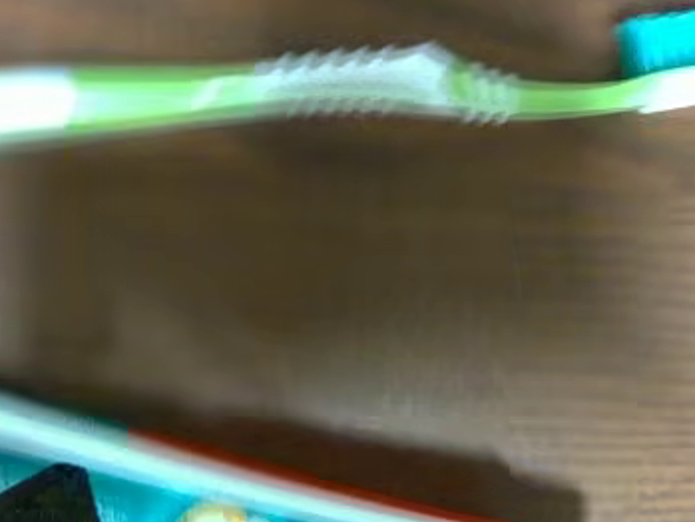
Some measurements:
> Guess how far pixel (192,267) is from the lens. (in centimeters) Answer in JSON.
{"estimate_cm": 13.0}
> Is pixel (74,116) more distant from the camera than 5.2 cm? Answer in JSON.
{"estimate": true}
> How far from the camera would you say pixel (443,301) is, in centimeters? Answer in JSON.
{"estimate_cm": 13.4}
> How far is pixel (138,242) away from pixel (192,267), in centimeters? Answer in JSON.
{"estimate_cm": 1.1}
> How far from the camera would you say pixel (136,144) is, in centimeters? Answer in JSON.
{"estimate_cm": 12.9}
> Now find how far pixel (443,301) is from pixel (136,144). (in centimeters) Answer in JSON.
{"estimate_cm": 6.9}
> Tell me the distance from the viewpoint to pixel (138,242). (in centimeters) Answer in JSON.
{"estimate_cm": 12.9}
